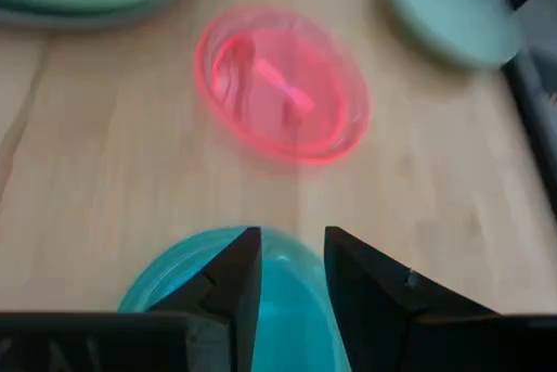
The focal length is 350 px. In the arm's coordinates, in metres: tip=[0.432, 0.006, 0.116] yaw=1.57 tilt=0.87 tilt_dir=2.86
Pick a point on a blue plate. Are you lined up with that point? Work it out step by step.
Blue plate: pixel (297, 335)
Going straight down, the gripper lands at: (209, 298)
Offset right in the picture: about 0.059 m
Offset up in the picture: about -0.019 m
Picture right, in the arm's axes = (cos(yaw), sin(yaw)) = (cos(1.57), sin(1.57)) = (0.001, 1.000)
Picture up, in the arm's axes = (-sin(yaw), cos(yaw)) = (-1.000, 0.001)
Move = offset right * picture right + offset up * picture up = 0.059 * (0.001, 1.000) + (-0.019) * (-1.000, 0.001) = (0.019, 0.059) m
New position = tip + move = (0.432, 0.006) + (0.019, 0.059) = (0.451, 0.065) m
Length of the move = sqrt(0.019^2 + 0.059^2) = 0.062 m
Lined up (within 0.02 m)? 0.062 >= 0.02, so no
